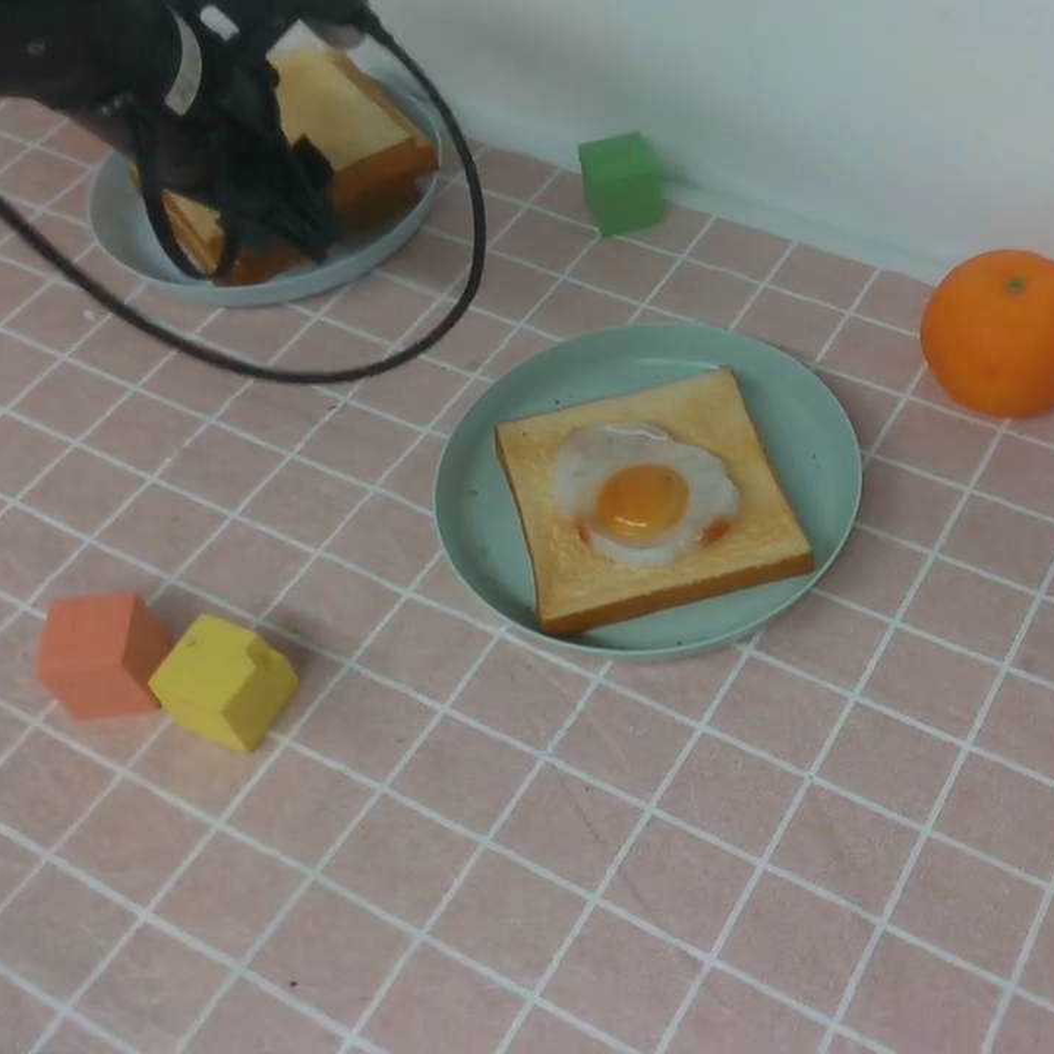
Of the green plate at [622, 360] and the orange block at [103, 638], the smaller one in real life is the orange block.
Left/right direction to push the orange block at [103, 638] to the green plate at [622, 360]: right.
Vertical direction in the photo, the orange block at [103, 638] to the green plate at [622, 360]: up.
